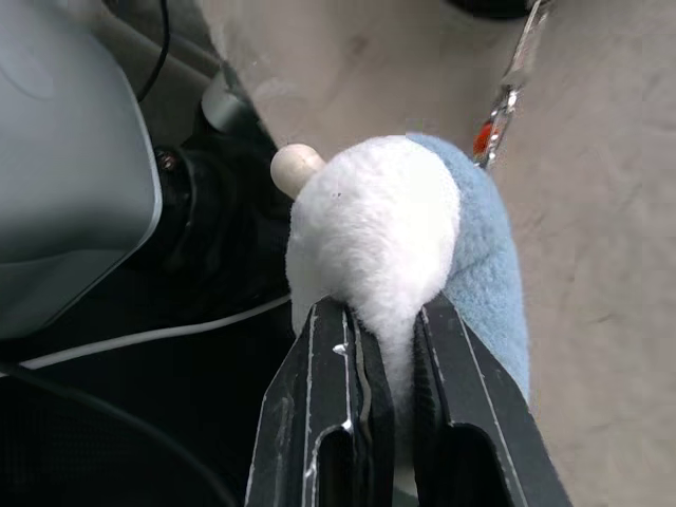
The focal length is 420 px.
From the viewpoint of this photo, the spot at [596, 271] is 4.4 in away.
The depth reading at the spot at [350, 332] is 2.8 in.
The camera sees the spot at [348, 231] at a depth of 3.0 in.
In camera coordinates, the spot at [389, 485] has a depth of 2.6 in.
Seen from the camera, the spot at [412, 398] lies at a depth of 2.8 in.
